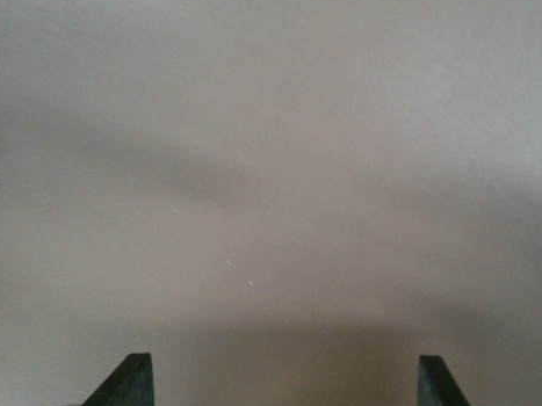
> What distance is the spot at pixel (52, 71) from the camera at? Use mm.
348 mm
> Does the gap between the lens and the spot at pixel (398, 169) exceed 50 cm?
no
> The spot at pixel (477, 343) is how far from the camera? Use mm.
387 mm
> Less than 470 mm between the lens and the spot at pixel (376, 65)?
yes
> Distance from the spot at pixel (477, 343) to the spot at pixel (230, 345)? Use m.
0.222 m
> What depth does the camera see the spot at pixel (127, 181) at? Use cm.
36.7 cm
